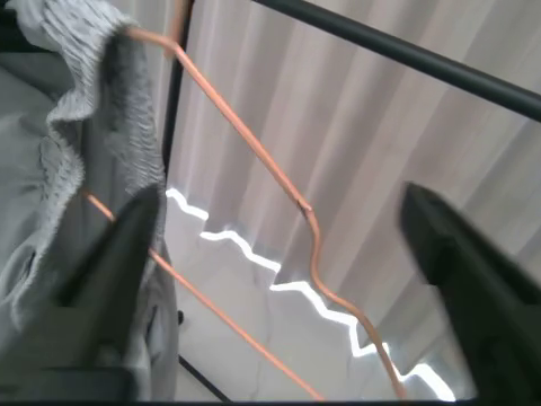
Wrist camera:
| far object the surface at (445,36) vs the surface at (256,49) | the surface at (256,49) |
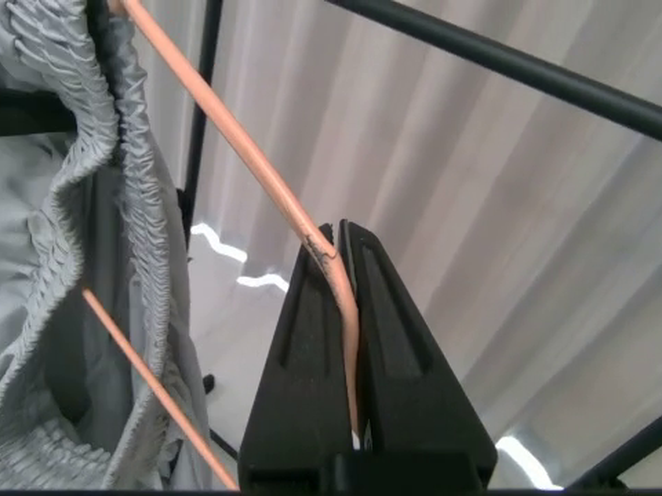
| far object the surface at (610,157) vs the surface at (228,65) | the surface at (228,65) |
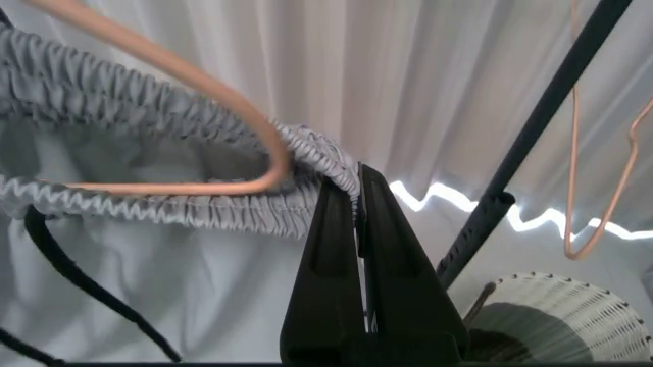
| far object the surface at (544,155) vs the surface at (434,196) | the surface at (434,196) |
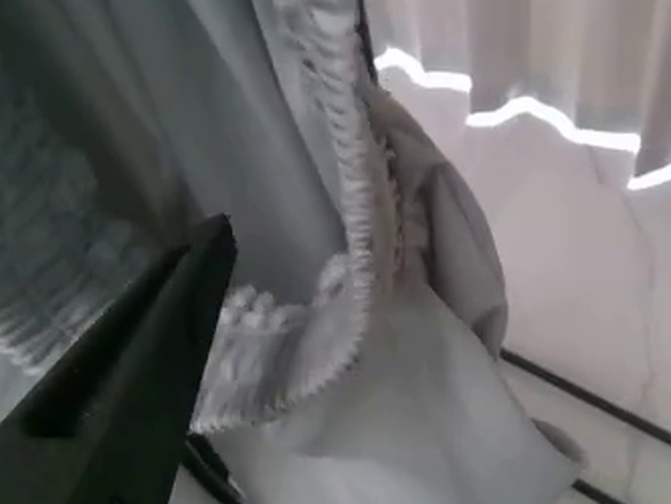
| far object the surface at (558,102) vs the surface at (550,369) | the surface at (558,102) |
